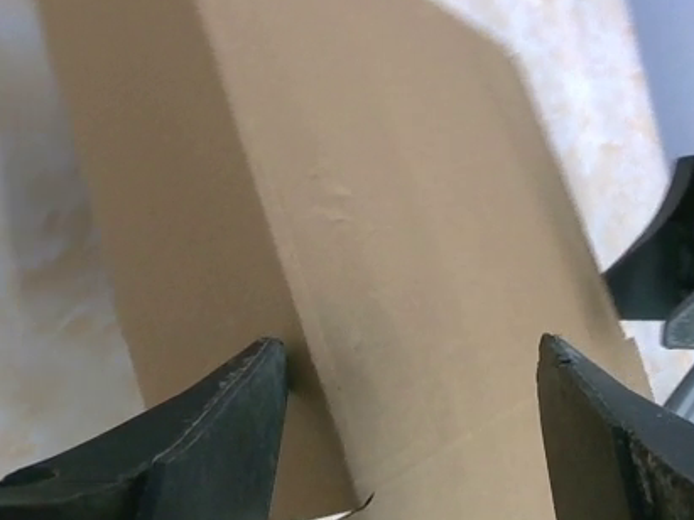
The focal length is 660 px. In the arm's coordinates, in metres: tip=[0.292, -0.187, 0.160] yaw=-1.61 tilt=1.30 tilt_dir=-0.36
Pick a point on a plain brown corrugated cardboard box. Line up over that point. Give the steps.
Plain brown corrugated cardboard box: at (321, 171)
Where the gripper would land: (349, 362)
Error right in the picture ~ -0.004 m
Error up in the picture ~ 0.052 m
Picture right, in the arm's axes = (cos(yaw), sin(yaw)) = (cos(-1.61), sin(-1.61)) = (-0.039, -0.999)
Picture up, in the arm's axes = (-sin(yaw), cos(yaw)) = (0.999, -0.039)
Move = error right * picture right + error up * picture up = -0.004 * (-0.039, -0.999) + 0.052 * (0.999, -0.039) = (0.052, 0.002) m
New position = tip + move = (0.292, -0.187) + (0.052, 0.002) = (0.344, -0.185) m
Distance to move = sqrt(0.052**2 + 0.002**2) = 0.052 m
Lined up before the move (within 0.02 m)? 0.052 >= 0.02, so no
